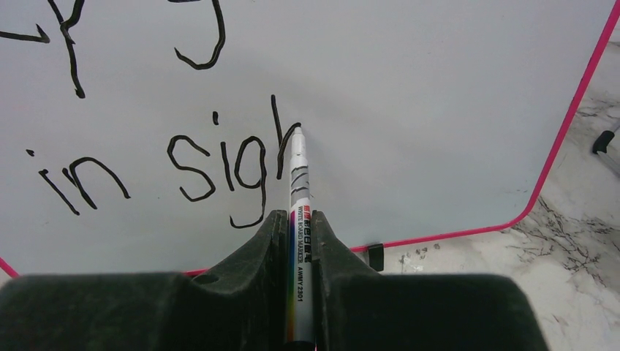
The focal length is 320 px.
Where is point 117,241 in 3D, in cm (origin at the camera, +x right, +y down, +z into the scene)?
(-14.5, 4.8, 23.4)

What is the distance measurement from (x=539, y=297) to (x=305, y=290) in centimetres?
28.6

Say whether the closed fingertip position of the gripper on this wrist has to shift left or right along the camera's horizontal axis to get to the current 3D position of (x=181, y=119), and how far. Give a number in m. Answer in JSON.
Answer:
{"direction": "left", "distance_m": 0.071}

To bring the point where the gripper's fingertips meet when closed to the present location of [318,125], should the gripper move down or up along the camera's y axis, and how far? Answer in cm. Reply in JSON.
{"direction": "up", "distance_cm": 5.1}

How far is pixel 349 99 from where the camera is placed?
18.8 cm

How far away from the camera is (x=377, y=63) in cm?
17.6

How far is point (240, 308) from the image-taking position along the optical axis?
49 mm

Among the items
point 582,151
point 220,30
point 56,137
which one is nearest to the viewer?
point 220,30

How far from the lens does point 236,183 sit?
21.5 centimetres

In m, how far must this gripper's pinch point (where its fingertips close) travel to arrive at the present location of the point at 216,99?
0.085

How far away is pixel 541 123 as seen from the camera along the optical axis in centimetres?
21.3

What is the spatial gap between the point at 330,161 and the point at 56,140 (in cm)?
16.4

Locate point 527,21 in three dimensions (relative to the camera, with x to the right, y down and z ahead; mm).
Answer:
(117, -85, 171)

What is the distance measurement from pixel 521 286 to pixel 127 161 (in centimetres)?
33.9

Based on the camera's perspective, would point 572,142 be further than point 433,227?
Yes

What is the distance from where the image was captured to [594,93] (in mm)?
343

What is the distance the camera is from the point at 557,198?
1.019 ft

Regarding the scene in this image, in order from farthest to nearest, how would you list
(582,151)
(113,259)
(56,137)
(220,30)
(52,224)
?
(582,151)
(113,259)
(52,224)
(56,137)
(220,30)

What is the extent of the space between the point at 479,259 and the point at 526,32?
0.660 feet

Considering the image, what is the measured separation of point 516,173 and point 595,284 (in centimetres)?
15.6

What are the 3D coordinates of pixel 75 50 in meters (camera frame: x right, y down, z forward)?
(-0.117, -0.063, 0.156)

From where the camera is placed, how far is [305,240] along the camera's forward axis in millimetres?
123

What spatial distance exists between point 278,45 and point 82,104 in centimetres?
11.2

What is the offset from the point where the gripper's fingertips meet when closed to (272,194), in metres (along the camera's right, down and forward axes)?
(-0.023, -0.007, 0.075)

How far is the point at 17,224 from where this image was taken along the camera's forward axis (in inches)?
8.42

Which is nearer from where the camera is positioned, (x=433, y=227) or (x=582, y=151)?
(x=433, y=227)

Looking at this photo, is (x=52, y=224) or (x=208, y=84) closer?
(x=208, y=84)
